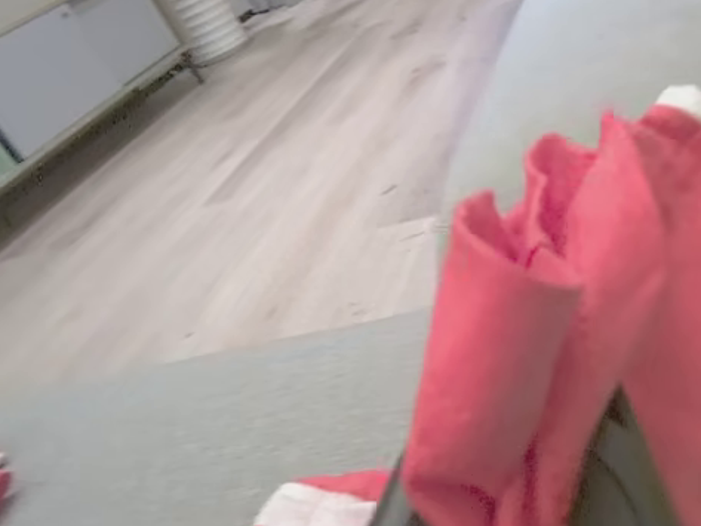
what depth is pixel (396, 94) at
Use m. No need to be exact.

Looks like 1.93m.

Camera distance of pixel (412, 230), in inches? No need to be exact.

The camera is 50in from pixel (412, 230).

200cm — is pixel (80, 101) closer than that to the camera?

no

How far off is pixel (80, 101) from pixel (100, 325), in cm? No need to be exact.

Straight line: 125cm.

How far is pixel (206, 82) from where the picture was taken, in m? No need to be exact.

Estimated at 3.10m.

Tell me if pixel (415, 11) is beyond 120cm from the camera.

yes

